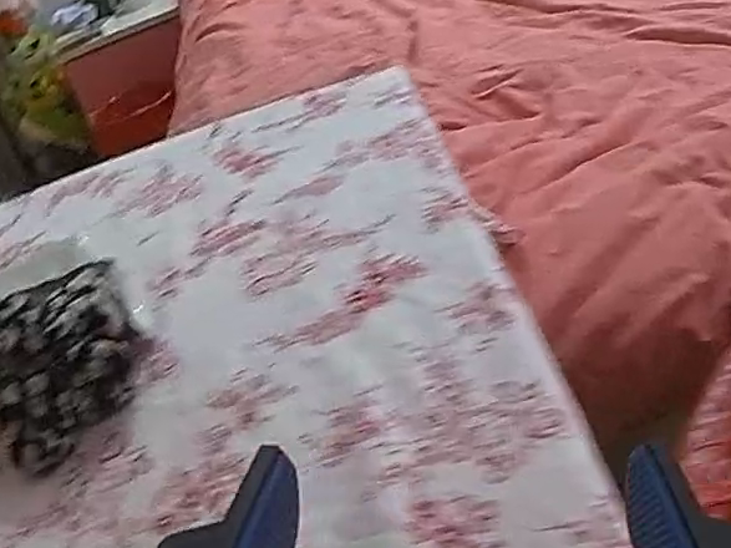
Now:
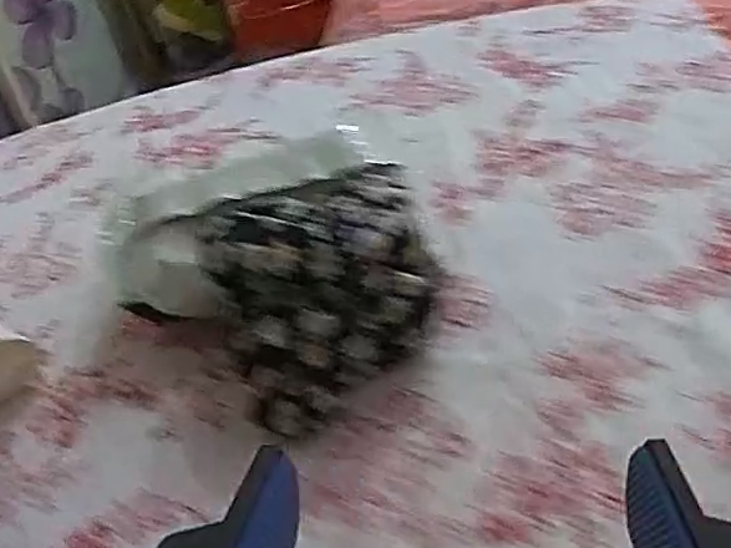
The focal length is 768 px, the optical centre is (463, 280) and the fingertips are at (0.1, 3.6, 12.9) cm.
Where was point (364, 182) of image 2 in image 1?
[77, 277]
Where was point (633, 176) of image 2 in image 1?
[308, 242]
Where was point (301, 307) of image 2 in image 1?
[28, 374]
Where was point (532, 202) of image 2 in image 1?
[226, 275]
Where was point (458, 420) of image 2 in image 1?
[147, 447]
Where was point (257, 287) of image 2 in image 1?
out of view
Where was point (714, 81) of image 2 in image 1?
[396, 149]
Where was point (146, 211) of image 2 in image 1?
out of view
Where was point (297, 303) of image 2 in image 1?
[25, 372]
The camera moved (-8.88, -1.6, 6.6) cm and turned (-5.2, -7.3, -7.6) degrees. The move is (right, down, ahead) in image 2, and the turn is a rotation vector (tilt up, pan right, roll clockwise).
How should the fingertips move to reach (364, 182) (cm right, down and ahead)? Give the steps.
Match in image 1: (77, 277)
Lens distortion: too large to triangulate
Depth by eye ~ 24.4 cm
Right of the camera = (x - centre x) * depth / focal length = (364 - 463) * 24.4 / 768 = -3.1 cm
Down from the camera = (y - centre y) * depth / focal length = (182 - 280) * 24.4 / 768 = -3.1 cm
Offset = (right, down, depth) - fingertips = (-3.1, -3.1, 24.4) - (0.1, 3.6, 12.9) = (-3.2, -6.7, 11.5) cm
Would closing now pinch that exact spot? no
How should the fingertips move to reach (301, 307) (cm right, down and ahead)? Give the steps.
Match in image 1: (28, 374)
Lens distortion: too large to triangulate
Depth by eye ~ 21.1 cm
Right of the camera = (x - centre x) * depth / focal length = (301 - 463) * 21.1 / 768 = -4.5 cm
Down from the camera = (y - centre y) * depth / focal length = (307 - 280) * 21.1 / 768 = 0.7 cm
Offset = (right, down, depth) - fingertips = (-4.5, 0.7, 21.1) - (0.1, 3.6, 12.9) = (-4.6, -2.9, 8.2) cm
Would closing now pinch that exact spot? no
